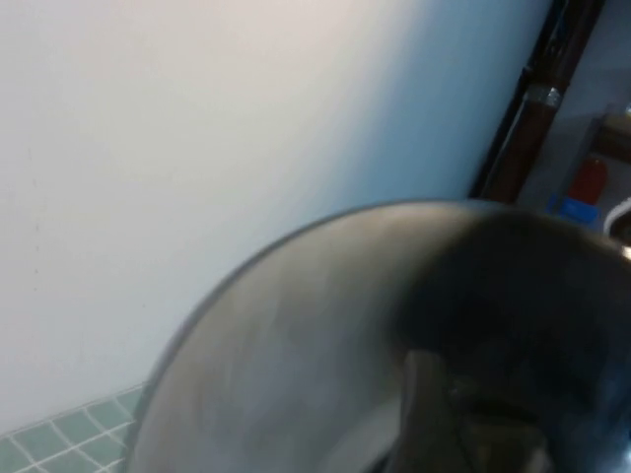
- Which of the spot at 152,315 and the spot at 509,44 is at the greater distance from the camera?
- the spot at 509,44
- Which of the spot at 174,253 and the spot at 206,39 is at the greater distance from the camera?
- the spot at 174,253
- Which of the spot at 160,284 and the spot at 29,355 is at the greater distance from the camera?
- the spot at 160,284
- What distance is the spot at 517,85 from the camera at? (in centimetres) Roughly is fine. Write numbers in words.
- one hundred forty-six centimetres
